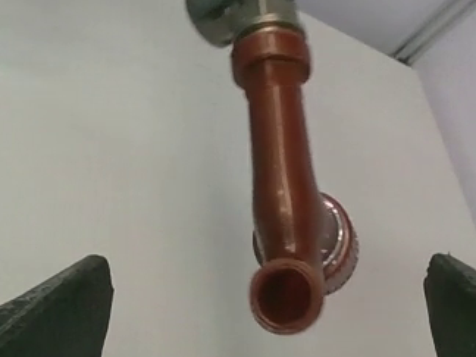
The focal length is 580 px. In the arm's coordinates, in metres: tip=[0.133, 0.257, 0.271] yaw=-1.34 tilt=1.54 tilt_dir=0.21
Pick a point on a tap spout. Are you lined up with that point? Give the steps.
Tap spout: at (285, 291)
Going straight down, the gripper lands at: (250, 280)
Offset right in the image ~ 0.011 m
Offset up in the image ~ -0.002 m
Image right, in the arm's axes = (cos(yaw), sin(yaw)) = (cos(-1.34), sin(-1.34)) = (0.229, -0.973)
Image up, in the arm's axes = (-sin(yaw), cos(yaw)) = (0.973, 0.229)
Move = offset right * image right + offset up * image up = 0.011 * (0.229, -0.973) + (-0.002) * (0.973, 0.229) = (0.001, -0.011) m
New position = tip + move = (0.133, 0.257) + (0.001, -0.011) = (0.134, 0.246) m
Distance to move = sqrt(0.001**2 + (-0.011)**2) = 0.011 m
Lined up (within 0.02 m)? 0.011 < 0.02, so yes
